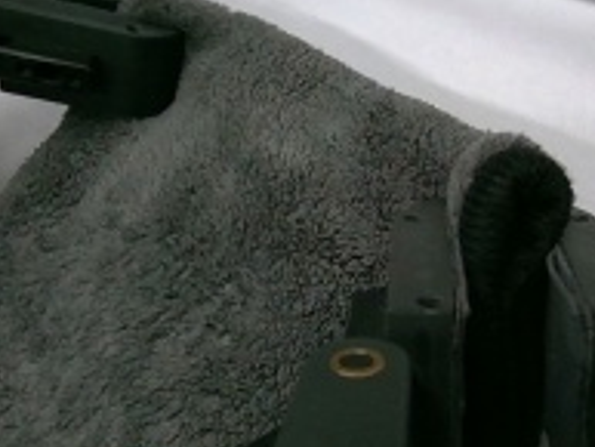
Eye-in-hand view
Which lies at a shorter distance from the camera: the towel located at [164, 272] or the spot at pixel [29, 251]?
towel located at [164, 272]
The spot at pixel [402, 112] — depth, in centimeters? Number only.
11.4
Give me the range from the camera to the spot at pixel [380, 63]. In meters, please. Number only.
0.169
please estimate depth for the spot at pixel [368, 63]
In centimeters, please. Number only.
17.2
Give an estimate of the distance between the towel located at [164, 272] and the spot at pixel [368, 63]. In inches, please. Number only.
3.0
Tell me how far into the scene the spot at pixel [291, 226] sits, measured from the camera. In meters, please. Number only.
0.116
